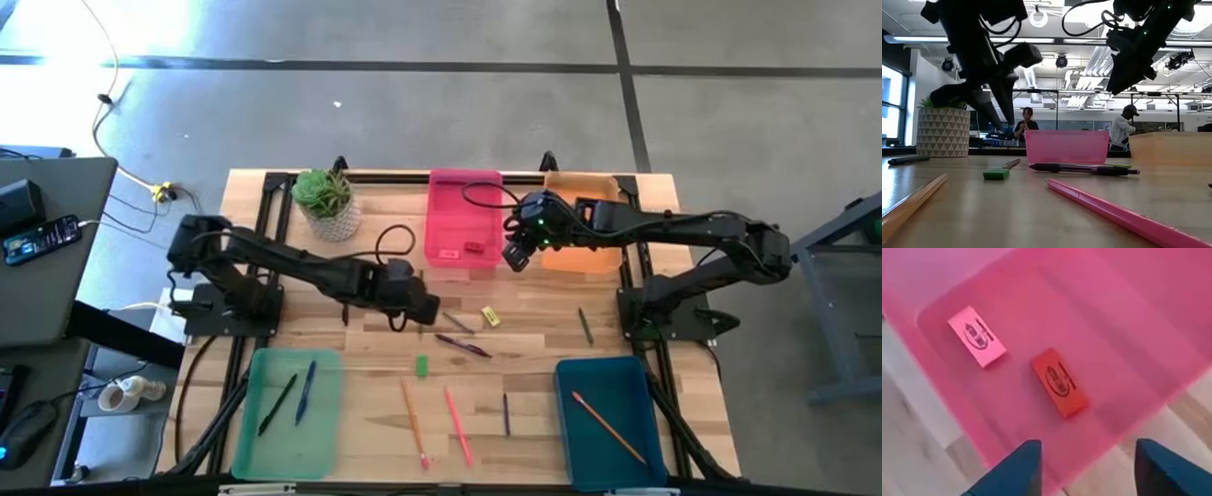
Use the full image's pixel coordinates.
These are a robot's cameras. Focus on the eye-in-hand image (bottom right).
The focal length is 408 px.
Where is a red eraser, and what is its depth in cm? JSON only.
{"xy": [1058, 383], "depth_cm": 27.7}
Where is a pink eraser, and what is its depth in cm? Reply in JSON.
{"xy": [975, 337], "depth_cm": 29.1}
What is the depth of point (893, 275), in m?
0.272
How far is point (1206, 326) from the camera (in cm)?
29.2
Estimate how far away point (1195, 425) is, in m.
0.270
